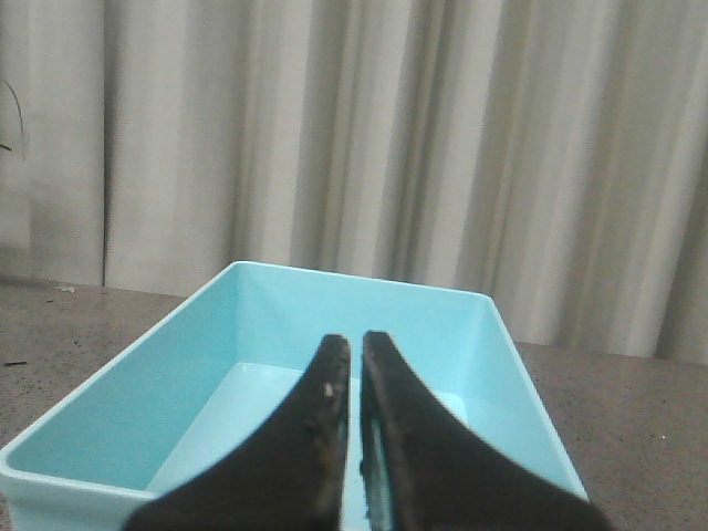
Along the gripper's forward direction, how far do the fingertips have left to the open blue box @ [465, 354]?

approximately 0.332 metres

Relative to the gripper, how far over to the left or right is the open blue box @ [465, 354]?

right 0.105 metres

